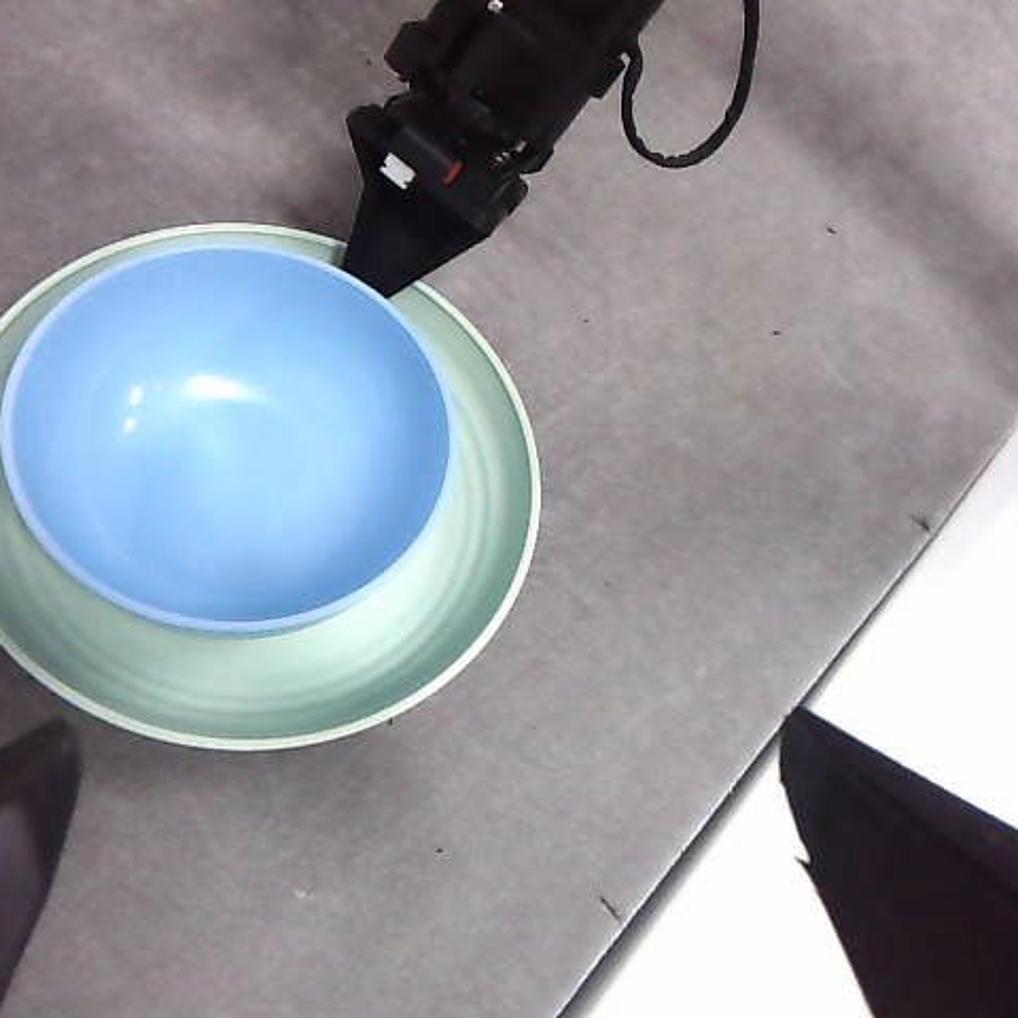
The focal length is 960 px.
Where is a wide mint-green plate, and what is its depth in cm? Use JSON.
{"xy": [325, 679], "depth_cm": 30.6}
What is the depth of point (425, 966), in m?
0.297
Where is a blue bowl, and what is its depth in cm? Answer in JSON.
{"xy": [227, 429], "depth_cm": 35.0}
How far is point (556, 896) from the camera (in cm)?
31.5
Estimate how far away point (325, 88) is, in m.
0.447
